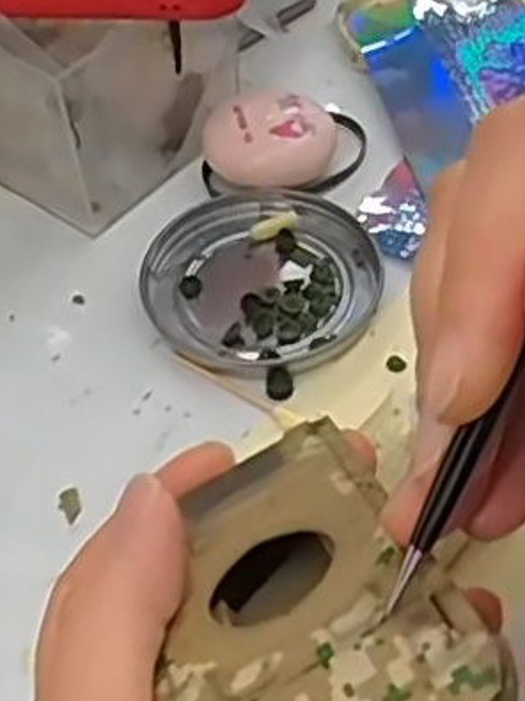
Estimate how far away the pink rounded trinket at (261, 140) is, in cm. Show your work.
Edges: (202, 140), (336, 140)
Actual size ≈ 5.0 cm
Size in pixels = 336 − 202 = 134 px
Focal length ≈ 1050 px
Distance from the camera = focal length × actual size / size in pixels = 1050 × 5.0 / 134 = 39.2 cm
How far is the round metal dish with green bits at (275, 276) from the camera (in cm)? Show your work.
Edges: (137, 285), (383, 285)
Actual size ≈ 8.3 cm
Size in pixels = 383 − 137 = 246 px
Distance from the camera = focal length × actual size / size in pixels = 1050 × 8.3 / 246 = 35.4 cm
